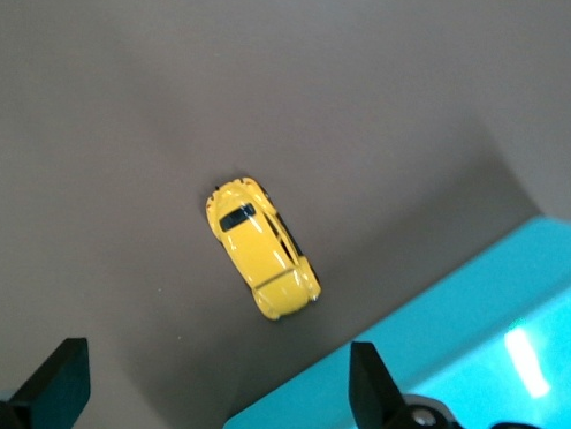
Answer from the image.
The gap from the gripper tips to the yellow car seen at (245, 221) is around 0.14 m.
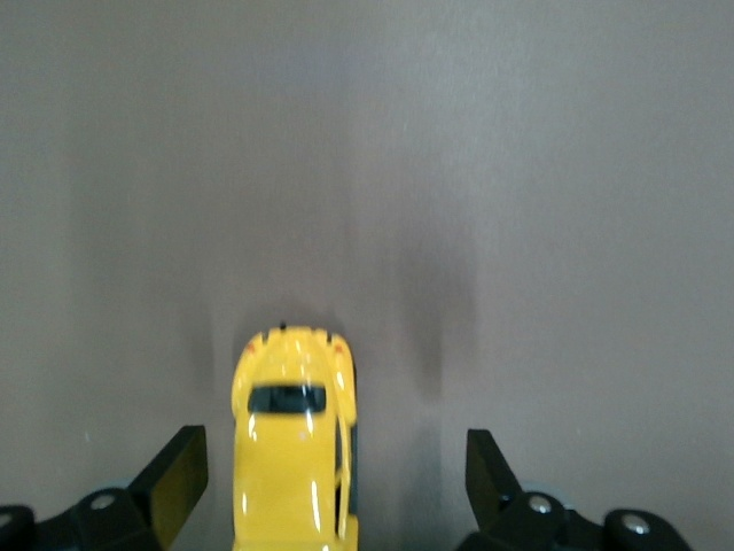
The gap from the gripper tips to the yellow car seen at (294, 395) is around 0.03 m.
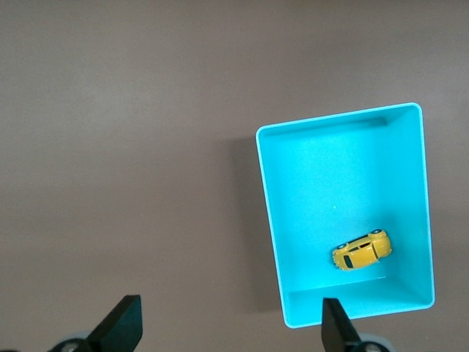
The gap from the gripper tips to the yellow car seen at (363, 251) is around 0.43 m.
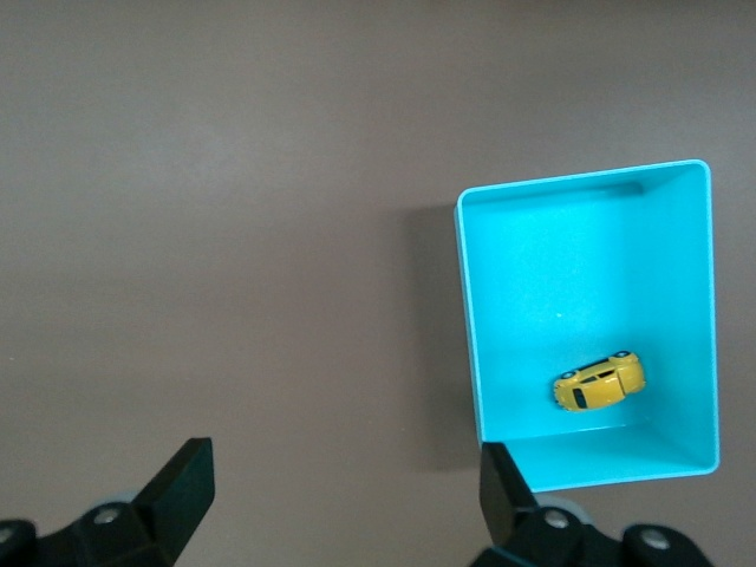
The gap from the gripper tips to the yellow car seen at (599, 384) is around 0.45 m.
